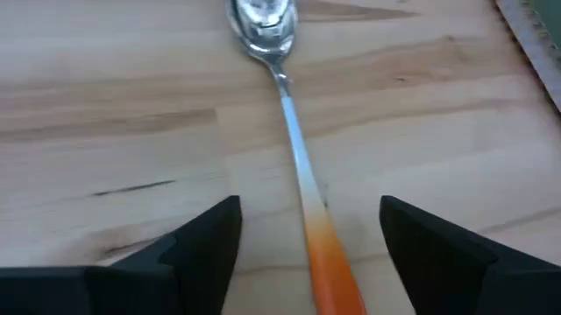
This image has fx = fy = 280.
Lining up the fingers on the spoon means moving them 18mm to the left and 71mm up.
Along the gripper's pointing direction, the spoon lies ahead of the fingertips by 40mm.
